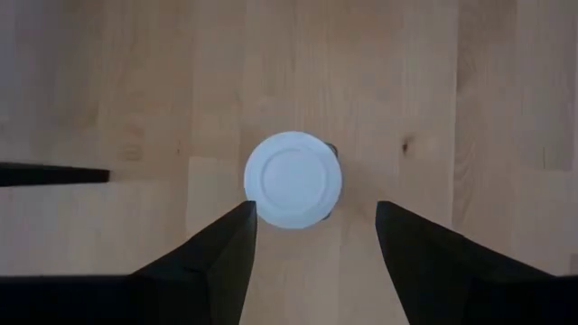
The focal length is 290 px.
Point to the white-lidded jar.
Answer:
(293, 179)

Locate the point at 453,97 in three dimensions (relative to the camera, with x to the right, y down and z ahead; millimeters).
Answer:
(128, -53, 229)

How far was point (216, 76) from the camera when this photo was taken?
0.804ft

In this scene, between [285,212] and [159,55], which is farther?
[159,55]

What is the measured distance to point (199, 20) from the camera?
0.811ft

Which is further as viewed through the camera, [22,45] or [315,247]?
[22,45]

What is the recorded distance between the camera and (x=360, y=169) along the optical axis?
0.234m

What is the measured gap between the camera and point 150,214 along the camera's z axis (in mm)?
248

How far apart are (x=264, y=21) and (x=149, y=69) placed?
0.107 m

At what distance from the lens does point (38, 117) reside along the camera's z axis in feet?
0.845

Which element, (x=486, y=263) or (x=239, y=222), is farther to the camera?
(x=239, y=222)

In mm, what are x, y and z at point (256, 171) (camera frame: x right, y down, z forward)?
(-15, 3, 132)

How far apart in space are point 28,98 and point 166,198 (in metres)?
0.156

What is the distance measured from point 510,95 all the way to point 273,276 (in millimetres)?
236

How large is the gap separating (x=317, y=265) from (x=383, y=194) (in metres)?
0.078

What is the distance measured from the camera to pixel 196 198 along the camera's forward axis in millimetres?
245

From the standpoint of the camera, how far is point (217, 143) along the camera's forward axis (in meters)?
0.244

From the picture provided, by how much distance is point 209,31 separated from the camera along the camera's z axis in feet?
0.808
